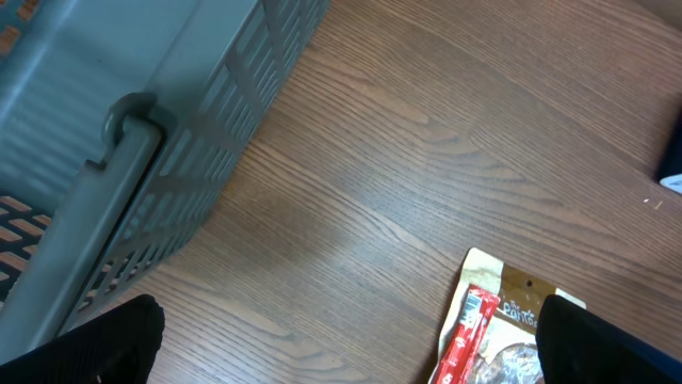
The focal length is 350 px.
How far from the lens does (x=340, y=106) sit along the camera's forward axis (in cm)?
38.9

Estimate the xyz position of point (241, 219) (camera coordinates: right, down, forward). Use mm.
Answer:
(-111, 28, 379)

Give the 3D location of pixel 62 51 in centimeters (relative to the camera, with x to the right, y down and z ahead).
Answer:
(-29.7, -15.0, 36.3)

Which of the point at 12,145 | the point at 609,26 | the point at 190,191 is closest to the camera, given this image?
the point at 190,191

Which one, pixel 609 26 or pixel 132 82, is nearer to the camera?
pixel 132 82

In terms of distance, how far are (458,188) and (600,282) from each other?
20.7 centimetres

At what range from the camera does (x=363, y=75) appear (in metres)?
0.392

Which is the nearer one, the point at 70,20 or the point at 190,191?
the point at 190,191

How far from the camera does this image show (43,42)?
14.15 inches

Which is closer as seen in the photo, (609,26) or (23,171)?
(23,171)

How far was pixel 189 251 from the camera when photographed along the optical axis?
374mm

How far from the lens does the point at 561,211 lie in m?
0.406

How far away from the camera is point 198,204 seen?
29.9 centimetres

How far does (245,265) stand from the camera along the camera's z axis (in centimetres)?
37.8

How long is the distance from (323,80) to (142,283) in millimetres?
297

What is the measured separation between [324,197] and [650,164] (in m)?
0.397

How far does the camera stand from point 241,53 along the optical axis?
0.603ft

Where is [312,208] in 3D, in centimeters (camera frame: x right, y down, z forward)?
(-3.3, 1.7, 38.4)

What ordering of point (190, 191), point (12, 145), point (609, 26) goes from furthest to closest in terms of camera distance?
point (609, 26)
point (12, 145)
point (190, 191)

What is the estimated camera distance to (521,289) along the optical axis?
383mm

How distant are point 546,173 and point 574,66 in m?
0.134

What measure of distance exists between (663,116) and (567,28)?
160 millimetres

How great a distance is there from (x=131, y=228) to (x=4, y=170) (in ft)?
1.020
